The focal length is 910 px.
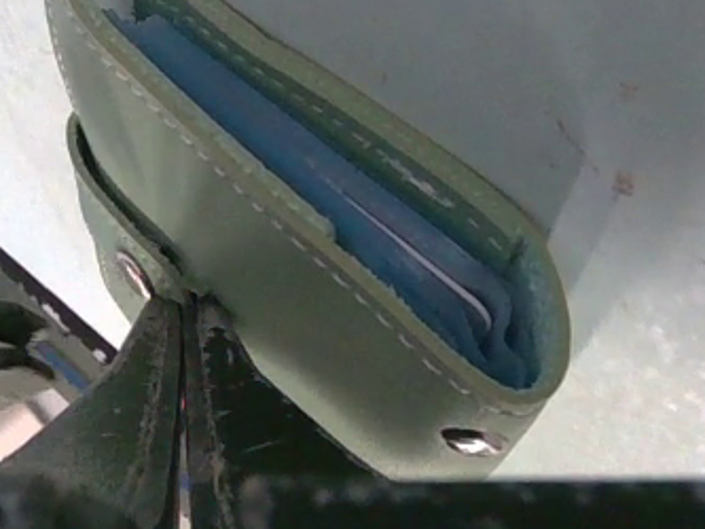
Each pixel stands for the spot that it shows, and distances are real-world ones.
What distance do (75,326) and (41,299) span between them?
20 millimetres

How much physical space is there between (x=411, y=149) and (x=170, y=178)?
0.031m

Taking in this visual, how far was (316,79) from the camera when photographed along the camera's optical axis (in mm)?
101

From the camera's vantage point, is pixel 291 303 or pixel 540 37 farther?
pixel 291 303

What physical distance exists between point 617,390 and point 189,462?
0.052 meters

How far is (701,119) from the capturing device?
7.5 cm

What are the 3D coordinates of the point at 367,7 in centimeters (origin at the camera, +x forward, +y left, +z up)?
(9.1, -0.1, 2.6)

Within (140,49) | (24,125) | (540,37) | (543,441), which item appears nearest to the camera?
(540,37)

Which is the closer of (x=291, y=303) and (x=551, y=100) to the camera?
(x=551, y=100)

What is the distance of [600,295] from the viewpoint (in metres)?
0.100

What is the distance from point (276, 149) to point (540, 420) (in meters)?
0.053

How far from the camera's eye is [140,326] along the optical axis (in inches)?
4.83

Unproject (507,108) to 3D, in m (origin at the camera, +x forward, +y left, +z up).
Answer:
(0.089, -0.014, 0.015)

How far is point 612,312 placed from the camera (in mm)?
101

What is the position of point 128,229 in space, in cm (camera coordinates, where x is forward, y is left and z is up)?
(13.1, 3.3, 0.5)

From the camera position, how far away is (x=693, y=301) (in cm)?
9.2

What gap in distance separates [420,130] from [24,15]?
87 mm

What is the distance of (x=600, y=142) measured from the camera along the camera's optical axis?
3.32 inches

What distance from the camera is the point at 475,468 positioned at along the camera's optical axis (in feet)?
0.345

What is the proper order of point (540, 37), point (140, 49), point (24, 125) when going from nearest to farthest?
point (540, 37), point (140, 49), point (24, 125)

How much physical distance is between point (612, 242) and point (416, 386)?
0.024 metres

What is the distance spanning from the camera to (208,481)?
76mm

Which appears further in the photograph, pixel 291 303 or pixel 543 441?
pixel 543 441
